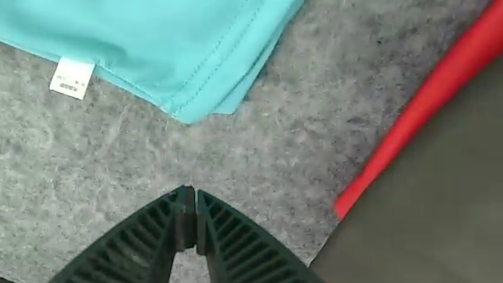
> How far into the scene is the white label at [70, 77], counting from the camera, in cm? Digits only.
18.9
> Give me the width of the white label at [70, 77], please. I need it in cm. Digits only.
1.6
